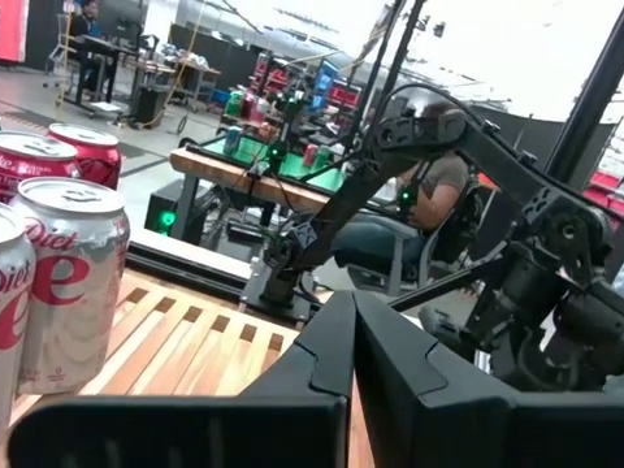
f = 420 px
**Question:** If you cut the photo in half but wanted to keep the red-and-white can @ (29,155), which half would you throw away, right or left?
**Answer:** right

**Question:** To centre the red-and-white can @ (29,155) in a zoomed-in view, which direction should the image itself be dragged, right or left?
**Answer:** right

